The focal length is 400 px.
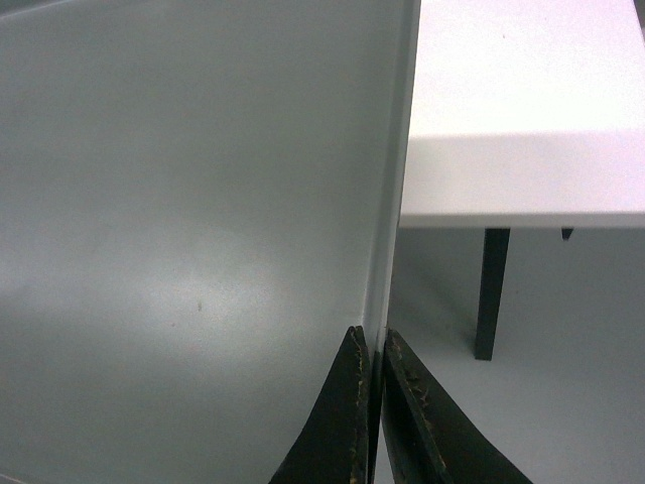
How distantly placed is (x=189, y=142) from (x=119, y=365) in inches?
3.31

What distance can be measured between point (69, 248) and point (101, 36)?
120mm

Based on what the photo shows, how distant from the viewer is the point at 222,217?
0.450ft

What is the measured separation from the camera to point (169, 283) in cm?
13.3

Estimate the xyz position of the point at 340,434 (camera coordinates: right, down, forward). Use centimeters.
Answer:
(0.2, 3.0, 6.6)

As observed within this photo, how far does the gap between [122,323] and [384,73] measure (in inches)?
4.82

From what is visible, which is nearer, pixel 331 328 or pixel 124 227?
pixel 331 328

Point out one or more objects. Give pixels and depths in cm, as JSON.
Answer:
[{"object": "counter", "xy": [524, 101], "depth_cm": 31.6}]

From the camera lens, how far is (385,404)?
0.087 metres

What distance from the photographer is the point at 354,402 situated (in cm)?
7.3

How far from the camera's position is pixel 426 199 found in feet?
0.980

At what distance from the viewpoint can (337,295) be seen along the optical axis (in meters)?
0.114

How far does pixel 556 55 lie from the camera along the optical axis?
1.079ft

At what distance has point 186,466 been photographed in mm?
111

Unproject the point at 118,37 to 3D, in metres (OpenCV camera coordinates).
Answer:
(-0.104, -0.105, 0.199)

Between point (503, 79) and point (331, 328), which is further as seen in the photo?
point (503, 79)

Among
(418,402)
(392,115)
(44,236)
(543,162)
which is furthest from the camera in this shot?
(543,162)

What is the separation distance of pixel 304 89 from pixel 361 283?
0.080 m
